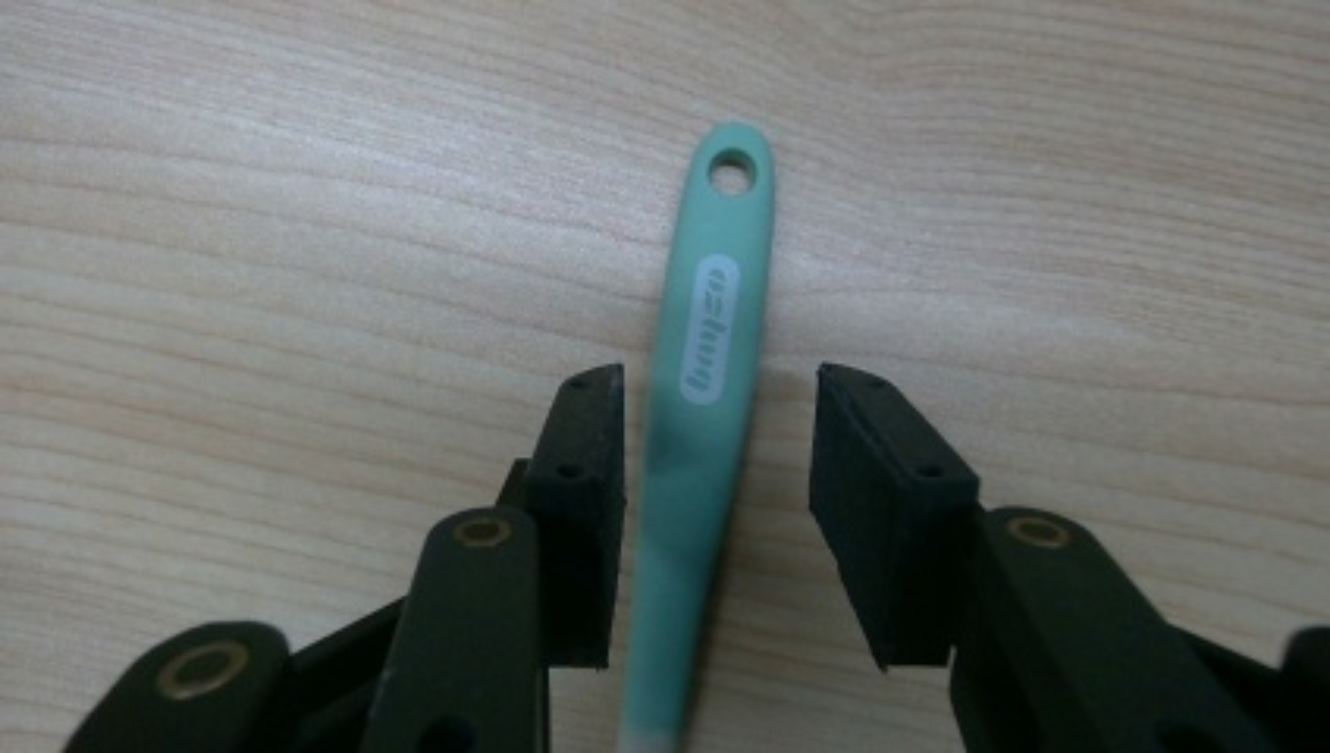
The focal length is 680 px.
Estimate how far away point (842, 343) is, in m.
0.123
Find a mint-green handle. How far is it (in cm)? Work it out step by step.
Position in the image: (713, 302)
Endpoints: (647, 432), (740, 444)
Size in the image = √((740 - 647)² + (444 - 432)²) = 94 px
Actual size ≈ 1.6 cm
Depth = focal length · actual size / size in the image = 680 · 1.6 / 94 = 11.6 cm
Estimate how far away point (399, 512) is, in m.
0.127
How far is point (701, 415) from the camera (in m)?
0.118
